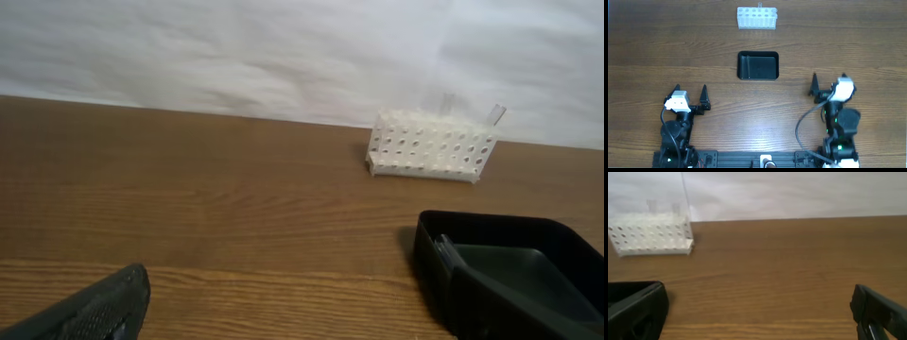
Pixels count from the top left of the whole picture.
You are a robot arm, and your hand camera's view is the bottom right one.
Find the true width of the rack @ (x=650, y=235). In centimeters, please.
10.2 cm

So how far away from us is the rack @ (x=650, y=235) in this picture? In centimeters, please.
44.6 cm

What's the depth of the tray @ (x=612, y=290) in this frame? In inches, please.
13.1 in

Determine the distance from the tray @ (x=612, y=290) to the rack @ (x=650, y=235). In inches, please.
5.9 in

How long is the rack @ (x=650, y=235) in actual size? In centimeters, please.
18.1 cm

